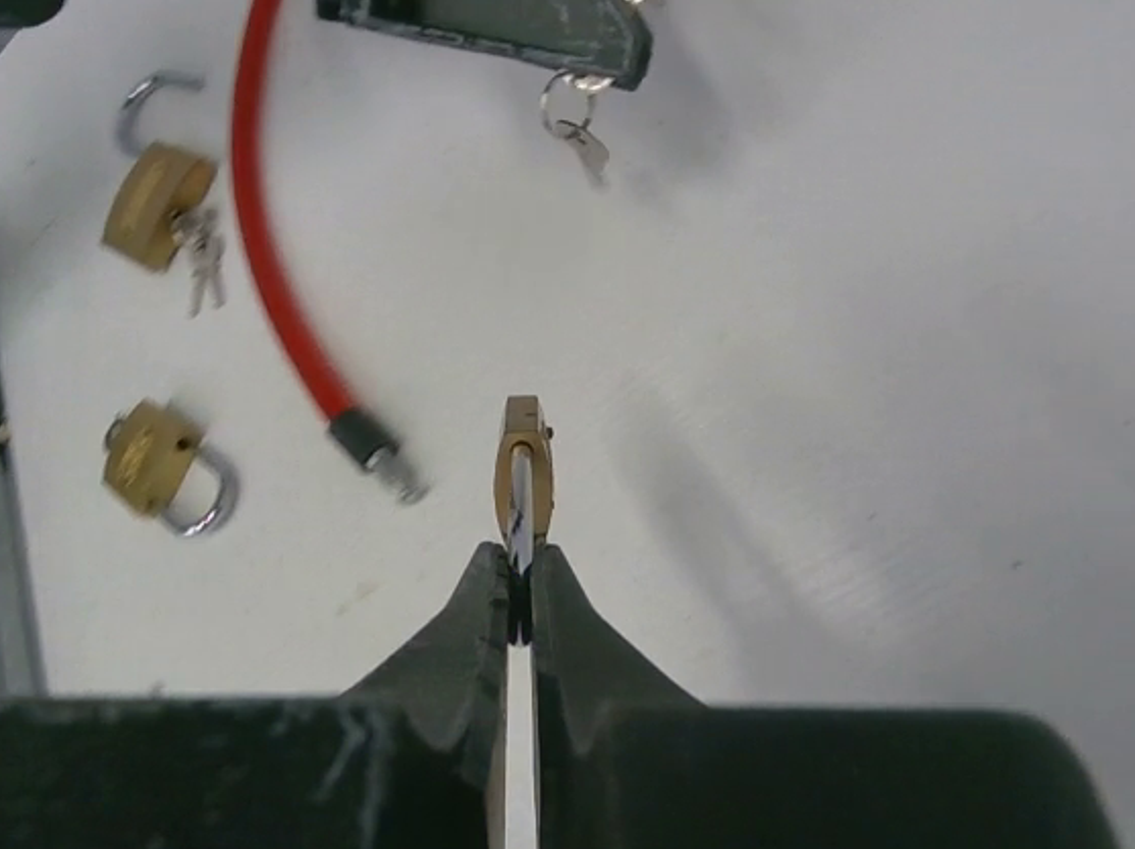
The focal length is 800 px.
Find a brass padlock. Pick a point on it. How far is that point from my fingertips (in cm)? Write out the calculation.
Where the fingertips would meet: at (523, 559), depth ≈ 14.9 cm
Brass padlock: at (153, 444), depth ≈ 37.7 cm
Forward = object depth − fingertip depth = 37.7 − 14.9 = 22.8 cm
Right of the fingertips ≈ -17.9 cm
Down from the fingertips ≈ -2.8 cm
Distance = √(forward² + right² + down²) = √(22.8² + (-17.9)² + (-2.8)²) = 29.1 cm
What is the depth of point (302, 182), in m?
0.390
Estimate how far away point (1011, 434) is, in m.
0.218
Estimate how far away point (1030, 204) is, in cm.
22.8
